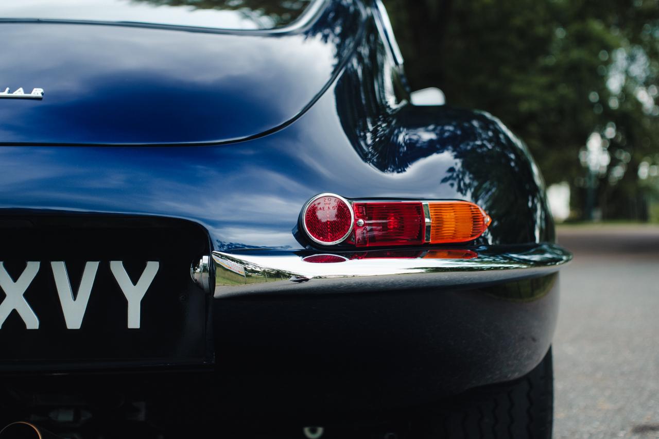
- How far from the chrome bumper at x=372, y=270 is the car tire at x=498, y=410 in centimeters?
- ~35.1 centimeters
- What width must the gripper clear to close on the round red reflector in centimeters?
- ~6.3 centimeters
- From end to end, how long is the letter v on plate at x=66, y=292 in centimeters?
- ~7.8 centimeters
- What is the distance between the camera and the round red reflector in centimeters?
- ~115.7 centimeters
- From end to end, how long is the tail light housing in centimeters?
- ~23.4 centimeters
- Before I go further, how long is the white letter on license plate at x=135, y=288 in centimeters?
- ~7.9 centimeters
